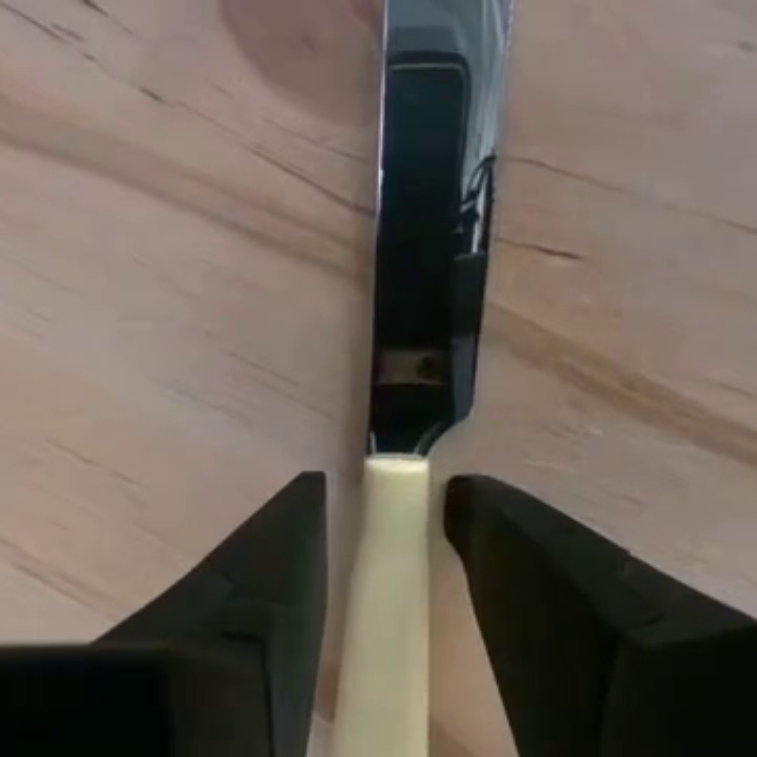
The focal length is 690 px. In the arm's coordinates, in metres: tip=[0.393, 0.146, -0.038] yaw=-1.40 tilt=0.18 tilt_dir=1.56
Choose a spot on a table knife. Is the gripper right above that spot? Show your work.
Table knife: pixel (387, 568)
Where the gripper would land: (397, 495)
Gap right in the image ≈ 0.000 m
Gap up in the image ≈ -0.007 m
Image right, in the arm's axes = (cos(yaw), sin(yaw)) = (cos(-1.40), sin(-1.40)) = (0.170, -0.985)
Image up, in the arm's axes = (-sin(yaw), cos(yaw)) = (0.985, 0.170)
Move = gap right × image right + gap up × image up = 0.000 × (0.170, -0.985) + (-0.007) × (0.985, 0.170) = (-0.007, -0.001) m
Target = tip + move = (0.393, 0.146) + (-0.007, -0.001) = (0.386, 0.145) m
Distance to move = √((-0.007)² + (-0.001)²) = 0.007 m
Lined up (within 0.02 m)? 0.007 < 0.02, so yes
